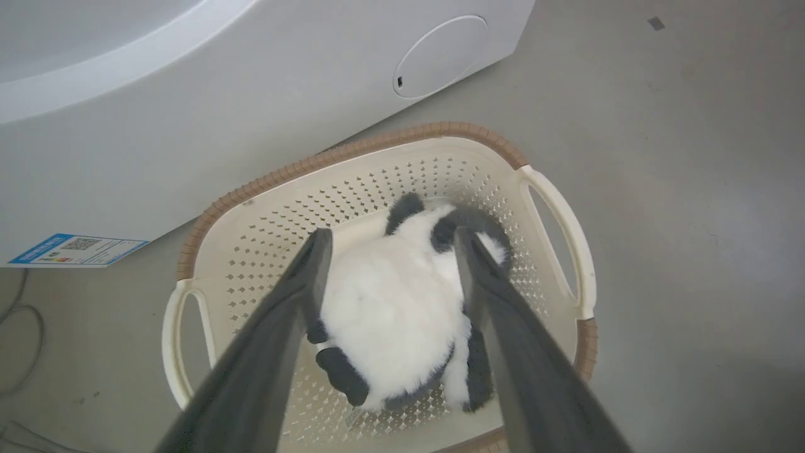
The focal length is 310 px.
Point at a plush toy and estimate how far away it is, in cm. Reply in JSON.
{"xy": [396, 302], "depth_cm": 25.0}
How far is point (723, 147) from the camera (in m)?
0.358
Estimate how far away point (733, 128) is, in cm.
36.0
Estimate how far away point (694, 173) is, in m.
0.357
